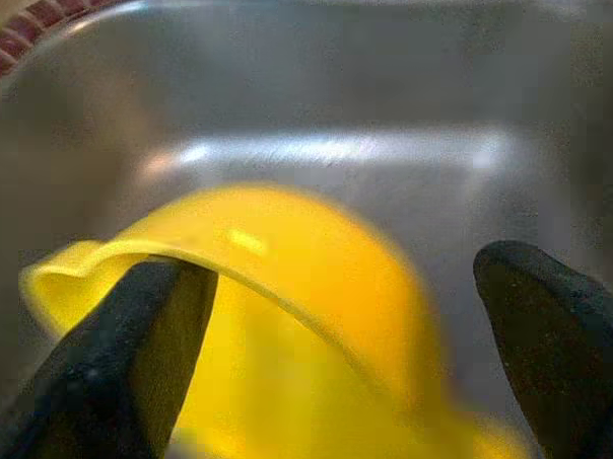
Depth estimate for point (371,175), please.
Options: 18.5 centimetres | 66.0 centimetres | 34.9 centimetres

34.9 centimetres

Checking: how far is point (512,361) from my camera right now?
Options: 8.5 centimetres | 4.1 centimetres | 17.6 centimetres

8.5 centimetres

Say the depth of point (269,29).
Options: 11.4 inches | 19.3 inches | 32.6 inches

11.4 inches

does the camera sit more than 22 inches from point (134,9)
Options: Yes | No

No

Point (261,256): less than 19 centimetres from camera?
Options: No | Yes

Yes

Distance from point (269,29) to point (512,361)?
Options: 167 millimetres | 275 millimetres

275 millimetres

